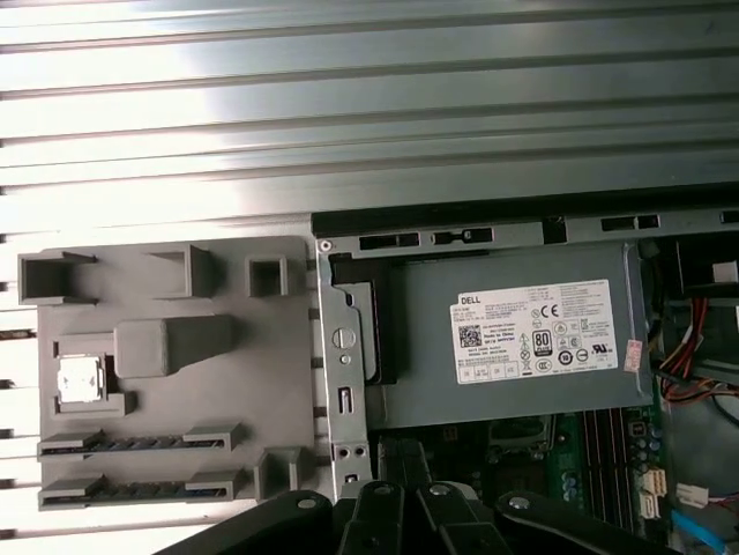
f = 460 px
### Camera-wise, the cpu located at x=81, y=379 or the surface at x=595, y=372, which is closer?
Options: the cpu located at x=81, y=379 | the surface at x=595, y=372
the surface at x=595, y=372

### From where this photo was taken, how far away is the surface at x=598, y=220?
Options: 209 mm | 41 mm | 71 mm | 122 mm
209 mm

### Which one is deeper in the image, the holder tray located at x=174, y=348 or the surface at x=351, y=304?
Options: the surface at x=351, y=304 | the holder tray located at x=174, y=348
the holder tray located at x=174, y=348

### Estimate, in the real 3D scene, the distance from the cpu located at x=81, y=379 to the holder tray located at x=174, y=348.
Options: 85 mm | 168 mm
168 mm

